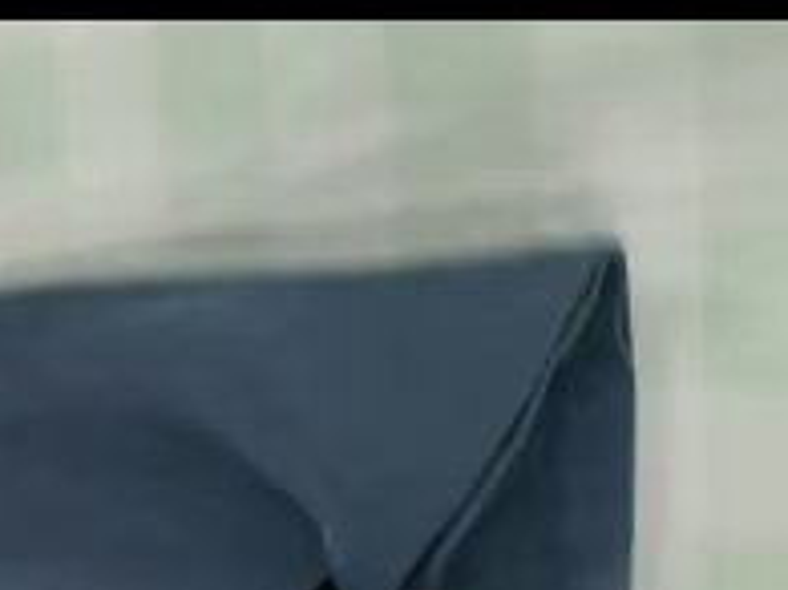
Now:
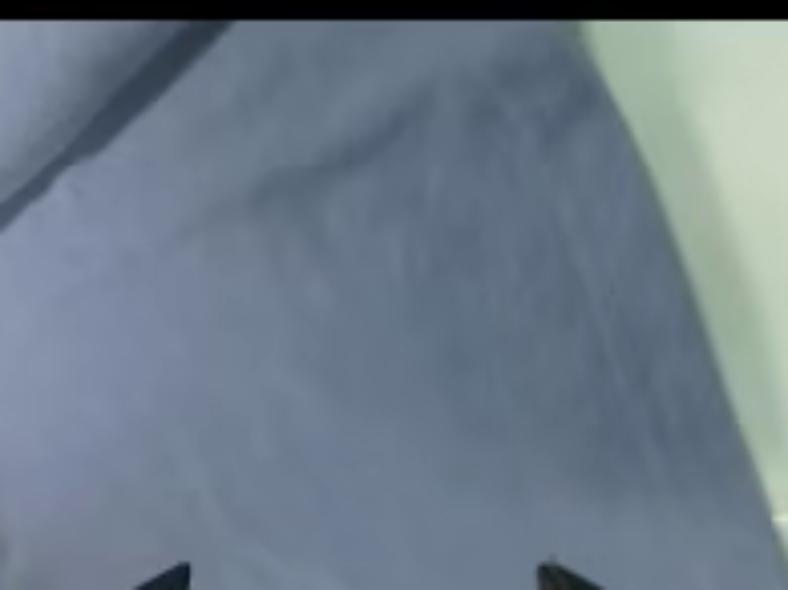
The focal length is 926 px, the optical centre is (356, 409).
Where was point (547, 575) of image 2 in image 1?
on the gripper
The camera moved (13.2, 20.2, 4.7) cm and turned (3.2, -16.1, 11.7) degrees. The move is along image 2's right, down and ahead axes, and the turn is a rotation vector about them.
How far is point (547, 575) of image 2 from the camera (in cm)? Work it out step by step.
Same point in image 1: it moves with the camera, so can't triangulate
Estimated depth: about 18.9 cm
